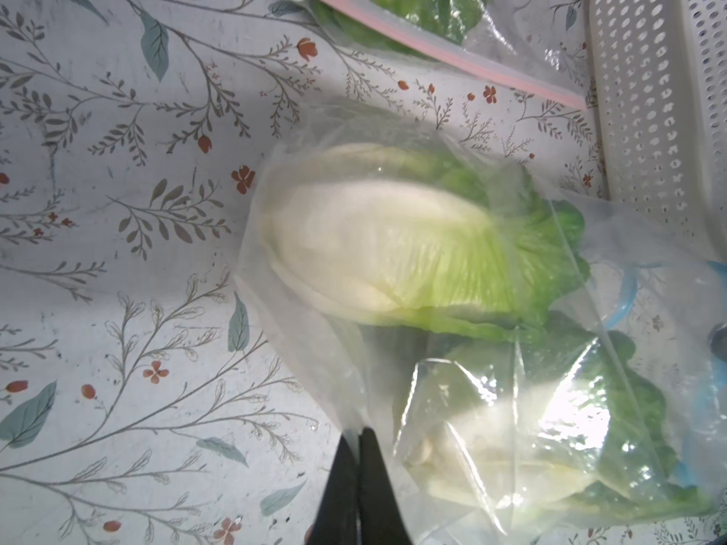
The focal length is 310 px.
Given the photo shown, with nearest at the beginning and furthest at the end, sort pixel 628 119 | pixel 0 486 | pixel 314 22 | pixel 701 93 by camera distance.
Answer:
pixel 0 486, pixel 314 22, pixel 701 93, pixel 628 119

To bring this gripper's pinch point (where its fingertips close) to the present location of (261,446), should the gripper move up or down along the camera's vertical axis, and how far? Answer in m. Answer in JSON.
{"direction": "down", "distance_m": 0.056}

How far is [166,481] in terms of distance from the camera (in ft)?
0.586

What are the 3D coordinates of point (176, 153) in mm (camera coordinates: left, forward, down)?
(118, 190, -70)

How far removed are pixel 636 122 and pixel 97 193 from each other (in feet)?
1.459

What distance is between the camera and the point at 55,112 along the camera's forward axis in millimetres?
168

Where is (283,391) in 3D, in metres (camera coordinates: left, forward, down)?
(0.054, 0.205, 0.076)

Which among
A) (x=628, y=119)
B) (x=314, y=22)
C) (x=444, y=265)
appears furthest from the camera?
(x=628, y=119)

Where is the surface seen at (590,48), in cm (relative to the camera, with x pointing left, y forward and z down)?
(-24.5, 33.6, -22.7)

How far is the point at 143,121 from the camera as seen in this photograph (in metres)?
0.184

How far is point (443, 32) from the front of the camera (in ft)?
0.637

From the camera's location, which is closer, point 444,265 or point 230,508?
point 444,265

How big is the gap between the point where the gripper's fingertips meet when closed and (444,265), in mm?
71

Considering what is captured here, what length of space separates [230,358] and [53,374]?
9.0 centimetres

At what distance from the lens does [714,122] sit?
0.244 meters

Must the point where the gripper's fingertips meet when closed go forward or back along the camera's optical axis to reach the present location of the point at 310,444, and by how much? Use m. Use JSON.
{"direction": "forward", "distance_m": 0.114}

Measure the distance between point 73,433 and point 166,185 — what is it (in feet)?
0.462

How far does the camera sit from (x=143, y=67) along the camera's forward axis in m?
0.185

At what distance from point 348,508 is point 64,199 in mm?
213

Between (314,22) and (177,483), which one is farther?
(314,22)

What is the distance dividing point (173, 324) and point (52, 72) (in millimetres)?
149

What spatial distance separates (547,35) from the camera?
0.319 m

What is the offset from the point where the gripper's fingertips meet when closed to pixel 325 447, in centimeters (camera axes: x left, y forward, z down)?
(2.5, 11.8, 6.4)

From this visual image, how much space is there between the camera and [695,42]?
0.252m

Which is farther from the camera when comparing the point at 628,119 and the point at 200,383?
the point at 628,119

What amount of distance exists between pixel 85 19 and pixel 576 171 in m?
0.416

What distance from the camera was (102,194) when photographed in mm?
174
